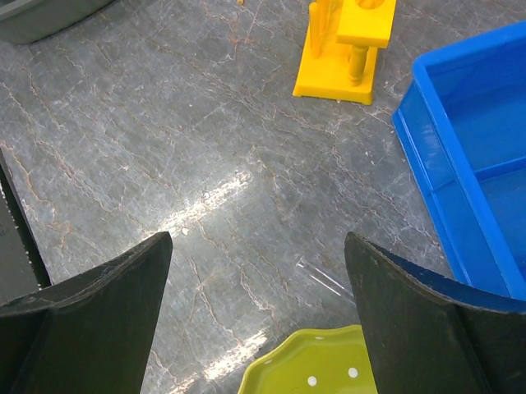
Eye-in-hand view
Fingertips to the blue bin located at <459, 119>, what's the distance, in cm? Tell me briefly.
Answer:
The Euclidean distance from the gripper fingertips to the blue bin located at <459, 119> is 26.0cm.
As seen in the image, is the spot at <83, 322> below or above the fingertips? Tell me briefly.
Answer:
In the image, the spot at <83, 322> is below the fingertips.
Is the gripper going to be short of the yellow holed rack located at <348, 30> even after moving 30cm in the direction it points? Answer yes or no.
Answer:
No.
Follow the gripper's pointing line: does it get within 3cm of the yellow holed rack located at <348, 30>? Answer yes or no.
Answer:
No.
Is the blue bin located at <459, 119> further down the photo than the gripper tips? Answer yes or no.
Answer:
No.
